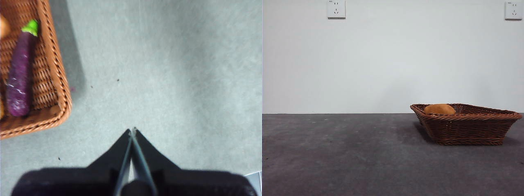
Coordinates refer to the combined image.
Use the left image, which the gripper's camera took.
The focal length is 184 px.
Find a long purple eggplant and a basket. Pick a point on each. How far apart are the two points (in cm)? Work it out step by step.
Long purple eggplant: at (20, 73), depth ≈ 29.4 cm
Basket: at (53, 73), depth ≈ 30.1 cm
Difference across the image ≈ 5.0 cm
Depth difference = 30.1 - 29.4 = 0.7 cm
Distance = sqrt(difference across the image^2 + depth difference^2) = sqrt(5.0^2 + 0.7^2) = 5.0 cm
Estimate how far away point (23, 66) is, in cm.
29.6
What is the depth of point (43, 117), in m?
0.301
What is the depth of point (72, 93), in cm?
35.2
